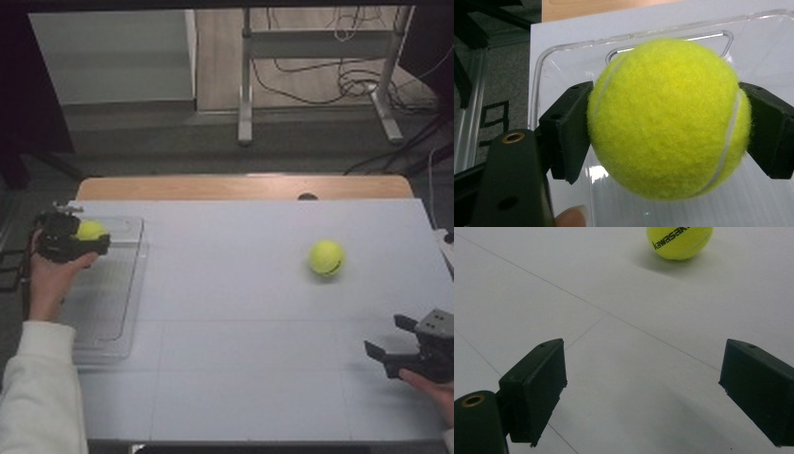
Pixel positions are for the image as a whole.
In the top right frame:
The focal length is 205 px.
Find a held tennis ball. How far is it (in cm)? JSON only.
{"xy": [668, 117], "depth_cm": 7.3}
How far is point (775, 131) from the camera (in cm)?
7.9
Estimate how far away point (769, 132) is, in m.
0.08
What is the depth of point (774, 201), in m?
0.15
